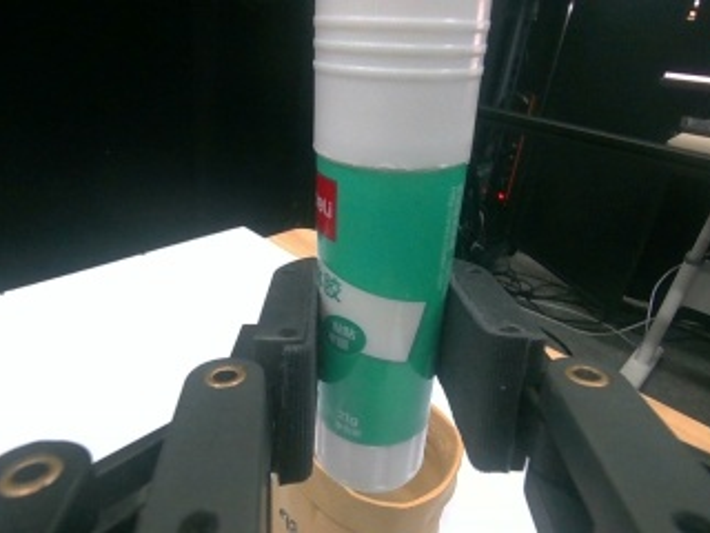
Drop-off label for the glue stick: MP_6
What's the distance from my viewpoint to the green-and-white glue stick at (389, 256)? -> 8.0 centimeters
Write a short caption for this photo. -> Gripper holding a glue stick above a cup
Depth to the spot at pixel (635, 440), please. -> 5.7 centimeters
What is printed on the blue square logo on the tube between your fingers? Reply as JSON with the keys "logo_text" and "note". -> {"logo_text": "deli, partly out of view", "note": "The logo square is red, not blue."}
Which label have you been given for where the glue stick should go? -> The glue stick should go to MP_6.
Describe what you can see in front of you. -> Your dark gripper fingers are closed around a green and white glue stick, with its lower end at the mouth of a brown paper-like cup. The cup stands on a white surface with a wood-coloured edge. The background is mostly dark, with loose cables on the floor and a grey metal leg at the right.
